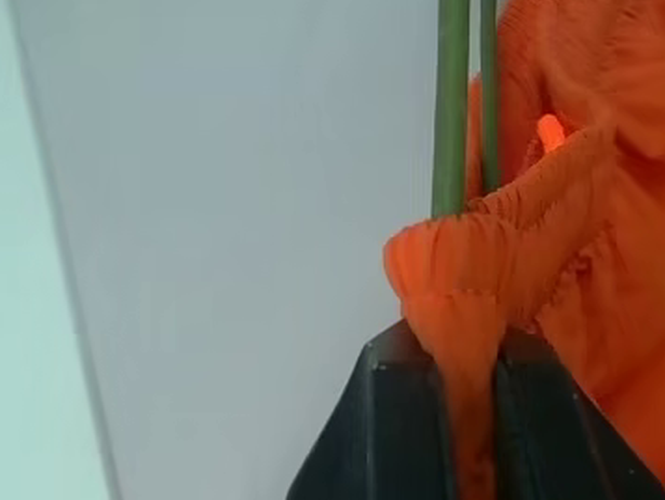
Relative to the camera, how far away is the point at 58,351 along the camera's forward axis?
0.340 meters

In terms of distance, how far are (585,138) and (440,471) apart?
0.063m

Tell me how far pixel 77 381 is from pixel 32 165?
0.133 metres

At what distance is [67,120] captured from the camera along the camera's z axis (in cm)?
40.3

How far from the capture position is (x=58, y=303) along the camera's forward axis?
1.155 feet

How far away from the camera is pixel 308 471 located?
6.6 centimetres

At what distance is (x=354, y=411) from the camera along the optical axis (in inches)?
2.75

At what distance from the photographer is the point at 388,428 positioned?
0.219ft

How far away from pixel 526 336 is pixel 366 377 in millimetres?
19

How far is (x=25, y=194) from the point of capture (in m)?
0.394

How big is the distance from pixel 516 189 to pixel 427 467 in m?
0.044

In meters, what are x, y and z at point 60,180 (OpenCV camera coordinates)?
(-0.138, -0.035, 0.386)

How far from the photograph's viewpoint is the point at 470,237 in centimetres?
8.0

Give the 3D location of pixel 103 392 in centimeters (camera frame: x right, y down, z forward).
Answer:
(-9.8, 6.2, 32.0)

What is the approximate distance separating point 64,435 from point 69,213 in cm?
11.2

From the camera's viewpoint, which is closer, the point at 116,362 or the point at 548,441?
the point at 548,441

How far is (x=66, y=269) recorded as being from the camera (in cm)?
35.8

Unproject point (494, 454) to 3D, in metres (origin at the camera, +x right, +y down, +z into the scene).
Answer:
(0.016, 0.021, 0.072)

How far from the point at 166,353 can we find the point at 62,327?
6.4 centimetres
